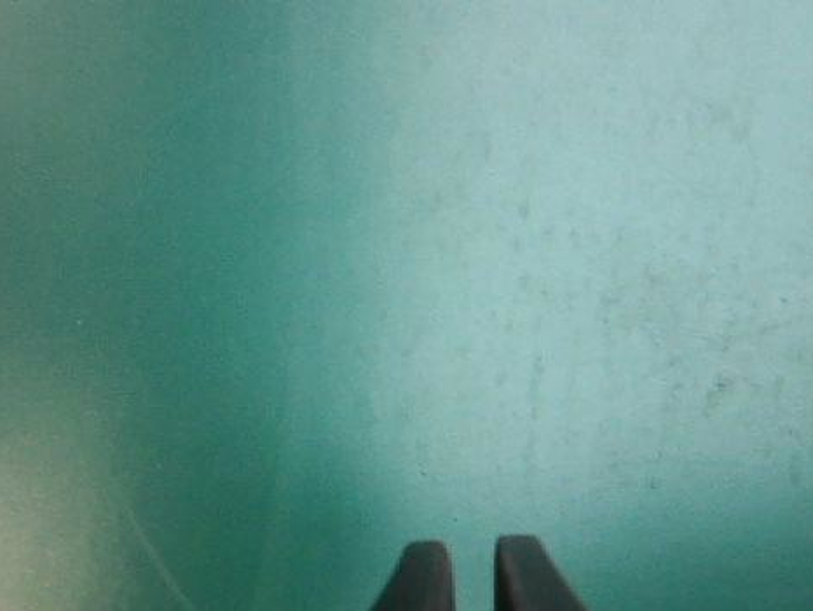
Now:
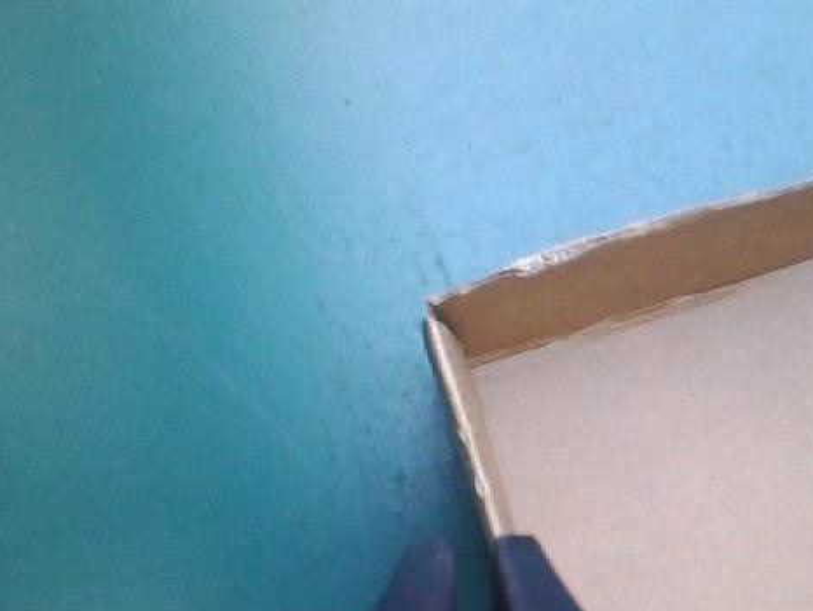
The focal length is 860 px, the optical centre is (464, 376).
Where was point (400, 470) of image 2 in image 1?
out of view
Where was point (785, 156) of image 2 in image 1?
out of view
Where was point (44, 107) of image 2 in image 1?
out of view
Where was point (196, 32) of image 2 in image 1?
out of view
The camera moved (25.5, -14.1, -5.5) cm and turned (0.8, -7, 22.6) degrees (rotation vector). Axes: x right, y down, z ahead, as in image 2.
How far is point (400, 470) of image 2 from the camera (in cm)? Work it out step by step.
In image 1: out of view, so can't triangulate
Depth by eye: about 31.6 cm
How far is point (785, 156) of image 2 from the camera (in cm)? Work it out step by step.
In image 1: out of view, so can't triangulate
Depth by eye: about 33.0 cm
